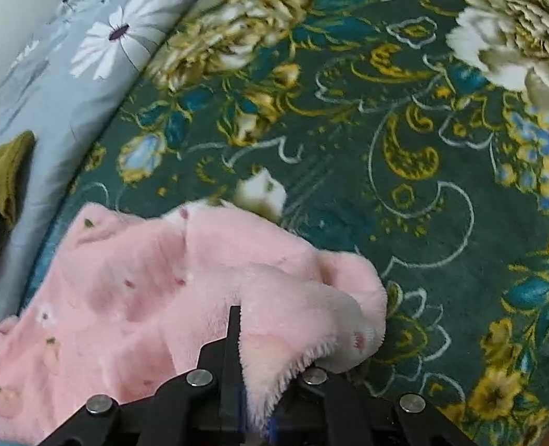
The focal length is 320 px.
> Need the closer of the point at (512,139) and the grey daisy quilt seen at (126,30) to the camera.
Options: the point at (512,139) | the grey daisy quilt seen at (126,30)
the point at (512,139)
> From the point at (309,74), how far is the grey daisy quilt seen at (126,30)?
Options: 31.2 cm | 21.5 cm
31.2 cm
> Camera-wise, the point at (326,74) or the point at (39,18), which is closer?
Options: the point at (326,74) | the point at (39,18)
the point at (326,74)
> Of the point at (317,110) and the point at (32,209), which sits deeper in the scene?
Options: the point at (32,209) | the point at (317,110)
the point at (32,209)
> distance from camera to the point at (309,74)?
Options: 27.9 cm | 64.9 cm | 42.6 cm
27.9 cm
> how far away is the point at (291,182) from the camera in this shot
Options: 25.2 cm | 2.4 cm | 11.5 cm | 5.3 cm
25.2 cm
